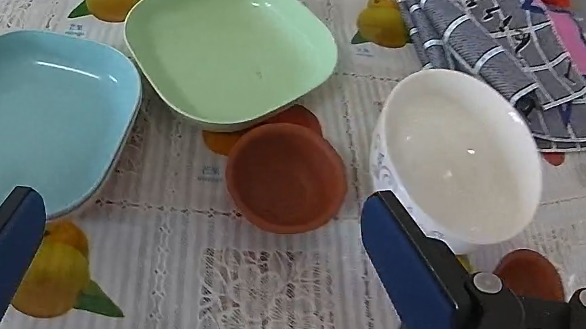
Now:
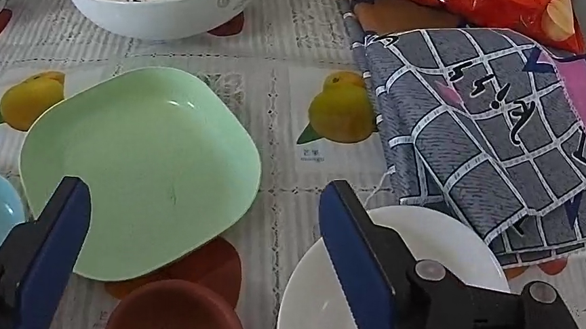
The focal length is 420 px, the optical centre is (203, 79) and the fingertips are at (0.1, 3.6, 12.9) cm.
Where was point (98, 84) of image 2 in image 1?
out of view
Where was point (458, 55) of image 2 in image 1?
out of view
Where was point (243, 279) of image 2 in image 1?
[324, 137]
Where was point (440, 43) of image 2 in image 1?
out of view
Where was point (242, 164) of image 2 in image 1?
[317, 48]
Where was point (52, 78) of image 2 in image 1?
out of view
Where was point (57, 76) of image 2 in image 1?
out of view
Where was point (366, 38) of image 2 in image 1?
out of view
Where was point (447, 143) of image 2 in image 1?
[473, 39]
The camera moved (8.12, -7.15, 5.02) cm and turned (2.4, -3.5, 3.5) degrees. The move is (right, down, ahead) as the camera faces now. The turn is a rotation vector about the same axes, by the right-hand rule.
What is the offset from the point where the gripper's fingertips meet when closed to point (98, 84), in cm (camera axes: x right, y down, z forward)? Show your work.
Match in image 1: out of view, so can't triangulate
Depth: about 29.9 cm
Right of the camera: about -7.7 cm
Down from the camera: about 0.3 cm
From the fingertips = (right, down, depth) - fingertips = (-7.7, 0.3, 29.9) - (0.1, 3.6, 12.9) = (-7.8, -3.3, 17.0) cm
Is that point where the fingertips would close? no
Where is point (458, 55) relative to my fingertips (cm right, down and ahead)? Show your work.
Match in image 1: out of view, so can't triangulate
Depth: about 28.0 cm
Right of the camera: about 19.6 cm
Down from the camera: about -1.9 cm
From the fingertips = (right, down, depth) - fingertips = (19.6, -1.9, 28.0) - (0.1, 3.6, 12.9) = (19.5, -5.5, 15.1) cm
Is that point where the fingertips would close? no
